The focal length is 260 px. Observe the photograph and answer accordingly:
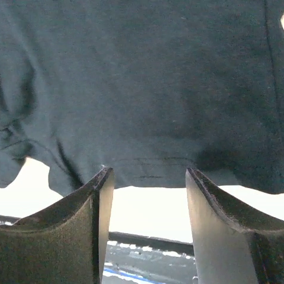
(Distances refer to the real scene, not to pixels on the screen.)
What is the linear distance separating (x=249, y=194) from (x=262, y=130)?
0.050m

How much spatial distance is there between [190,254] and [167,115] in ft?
0.468

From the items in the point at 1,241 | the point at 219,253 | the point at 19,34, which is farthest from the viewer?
the point at 19,34

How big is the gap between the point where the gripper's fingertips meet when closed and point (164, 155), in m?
0.019

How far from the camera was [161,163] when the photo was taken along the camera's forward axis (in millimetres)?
167

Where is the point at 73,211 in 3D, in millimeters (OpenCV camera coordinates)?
(-22, 23, 84)

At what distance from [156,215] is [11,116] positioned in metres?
0.134

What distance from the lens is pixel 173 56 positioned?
12.5 centimetres

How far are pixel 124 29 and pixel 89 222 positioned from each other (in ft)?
0.298

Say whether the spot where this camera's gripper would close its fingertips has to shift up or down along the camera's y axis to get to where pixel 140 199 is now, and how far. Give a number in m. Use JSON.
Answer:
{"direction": "down", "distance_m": 0.028}

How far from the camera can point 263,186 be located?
0.144 m

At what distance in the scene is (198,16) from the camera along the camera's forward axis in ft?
0.360

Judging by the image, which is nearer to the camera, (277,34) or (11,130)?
(277,34)

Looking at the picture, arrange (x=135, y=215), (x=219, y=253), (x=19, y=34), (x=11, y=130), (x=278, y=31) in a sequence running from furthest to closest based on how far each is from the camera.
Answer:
1. (x=135, y=215)
2. (x=11, y=130)
3. (x=19, y=34)
4. (x=278, y=31)
5. (x=219, y=253)

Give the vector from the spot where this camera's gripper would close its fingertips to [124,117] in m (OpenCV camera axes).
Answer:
(-0.015, -0.032, 0.009)

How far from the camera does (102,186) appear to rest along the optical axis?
11.3 cm

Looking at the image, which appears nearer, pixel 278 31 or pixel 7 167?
pixel 278 31

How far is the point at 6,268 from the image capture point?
4.6 centimetres

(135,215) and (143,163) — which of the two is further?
(135,215)

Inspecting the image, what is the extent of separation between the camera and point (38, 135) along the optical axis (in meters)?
0.197

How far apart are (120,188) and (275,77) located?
14.2 centimetres

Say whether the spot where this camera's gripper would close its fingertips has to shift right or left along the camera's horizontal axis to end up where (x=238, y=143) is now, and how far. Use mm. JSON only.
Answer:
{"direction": "right", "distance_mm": 47}

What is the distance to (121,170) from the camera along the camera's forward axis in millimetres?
185

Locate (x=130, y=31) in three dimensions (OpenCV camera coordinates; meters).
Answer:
(-0.006, -0.054, 0.126)

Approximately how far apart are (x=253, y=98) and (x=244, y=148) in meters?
0.029

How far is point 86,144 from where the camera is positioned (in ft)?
0.602

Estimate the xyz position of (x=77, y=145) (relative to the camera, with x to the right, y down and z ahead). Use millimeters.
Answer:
(-46, 3, 188)
